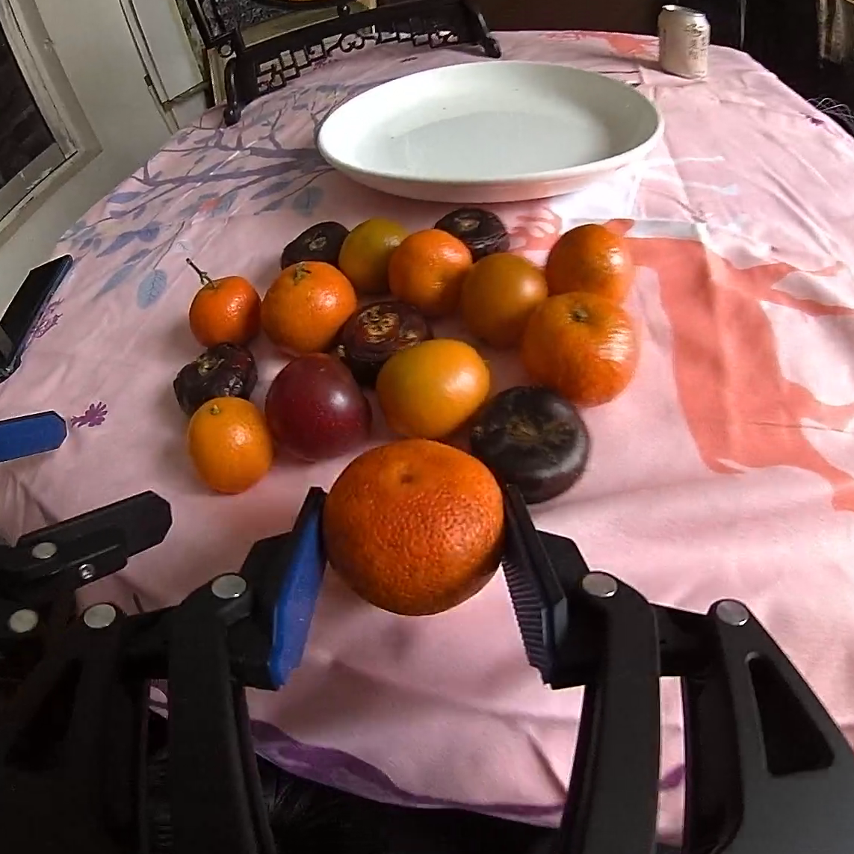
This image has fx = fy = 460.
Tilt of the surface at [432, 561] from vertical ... 54 degrees
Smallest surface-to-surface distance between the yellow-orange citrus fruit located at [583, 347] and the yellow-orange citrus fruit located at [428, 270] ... 43 millimetres
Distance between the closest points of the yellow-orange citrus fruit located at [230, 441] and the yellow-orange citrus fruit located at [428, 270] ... 78 millimetres
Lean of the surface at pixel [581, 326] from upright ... 80 degrees
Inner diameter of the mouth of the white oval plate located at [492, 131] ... 243 millimetres
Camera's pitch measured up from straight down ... 34 degrees
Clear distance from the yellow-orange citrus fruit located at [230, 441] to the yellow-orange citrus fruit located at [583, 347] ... 95 millimetres
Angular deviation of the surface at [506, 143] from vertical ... 88 degrees
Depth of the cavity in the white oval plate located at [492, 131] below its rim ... 28 millimetres
